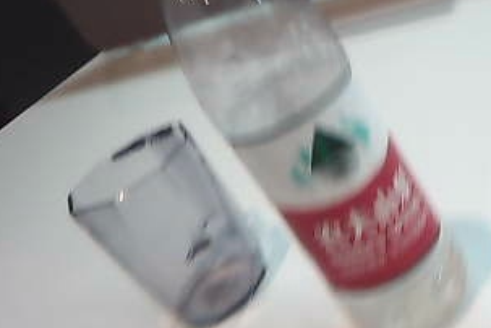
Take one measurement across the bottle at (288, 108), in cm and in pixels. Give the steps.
True size ~ 5.5 cm
Edge pixels: (232, 143), (350, 72)
Size in the image = sqrt((350 - 232)**2 + (143 - 72)**2) = 138 px
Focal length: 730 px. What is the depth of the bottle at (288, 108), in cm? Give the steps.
Distance from the camera = focal length * true size / size in the image = 730 * 5.5 / 138 = 29.1 cm
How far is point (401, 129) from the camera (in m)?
0.521
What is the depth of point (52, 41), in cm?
337.5
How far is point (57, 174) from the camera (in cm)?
85.0
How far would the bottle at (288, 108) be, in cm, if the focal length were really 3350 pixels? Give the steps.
Distance from the camera = focal length * true size / size in the image = 3350 * 5.5 / 138 = 133.5 cm
